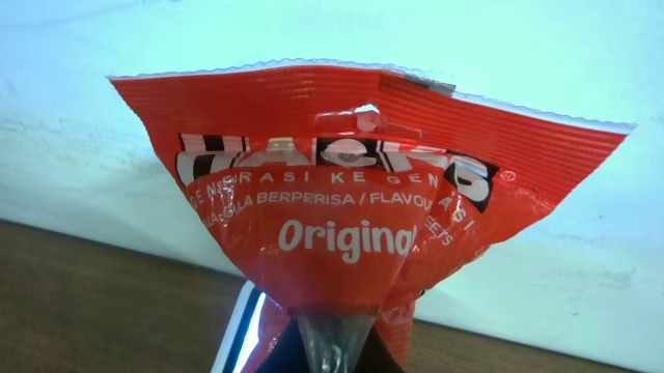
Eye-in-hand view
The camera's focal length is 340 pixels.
So is the spot at (170,319) further from the camera than 20 inches, would you say?
Answer:
no
distance from camera to the spot at (18,216)?
Answer:
It's roughly 13.4 inches from the lens.
How far from the spot at (332,340) is the spot at (366,318)?
Answer:
Somewhere around 0.5 inches.
